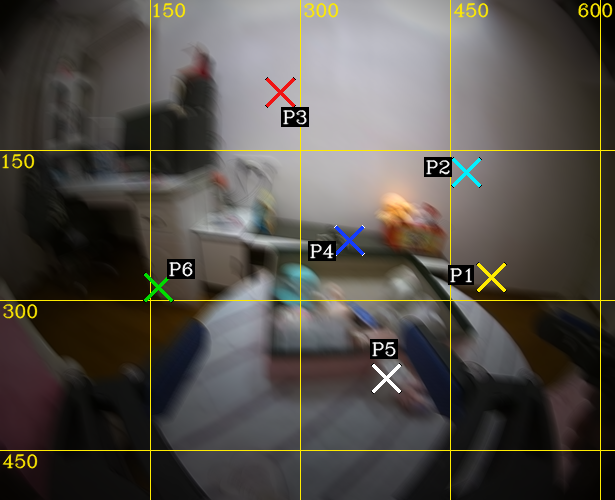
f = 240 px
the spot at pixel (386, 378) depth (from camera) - 21.6 centimeters
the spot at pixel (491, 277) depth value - 150.9 centimeters
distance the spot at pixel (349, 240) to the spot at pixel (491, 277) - 135.1 centimeters
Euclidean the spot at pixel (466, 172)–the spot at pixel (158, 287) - 208.4 centimeters
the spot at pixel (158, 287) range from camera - 124.1 centimeters
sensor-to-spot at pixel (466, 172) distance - 121.3 centimeters
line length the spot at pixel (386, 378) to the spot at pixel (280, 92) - 144.1 centimeters
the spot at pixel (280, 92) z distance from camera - 115.5 centimeters
